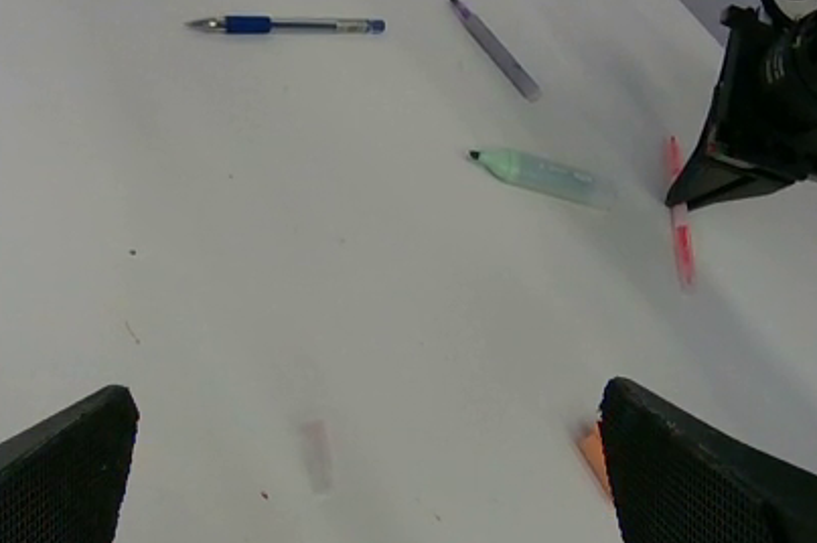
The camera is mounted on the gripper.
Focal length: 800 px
Picture a shutter sliding down over the image from the top. Which gets covered first: the red pen at [680, 231] or the blue pen at [234, 23]?
Answer: the blue pen
Nudging the red pen at [680, 231] sideways with fingers on its left side in the camera's view: toward the gripper or away from the gripper?
Answer: away from the gripper
If a pointer moved straight across the picture from left to right, would it pass the red pen at [680, 231] before the blue pen at [234, 23]?
Answer: no
To keep the blue pen at [234, 23] in view, which half of the photo should you cover, the right or left?
Answer: right
If this image is rotated 90 degrees clockwise, would the mint green tube end up below or above the gripper?
Answer: below
If the gripper moved sideways into the mint green tube, which side of the gripper, left or right, would trail behind the contact, as the camera sees it?
Answer: left
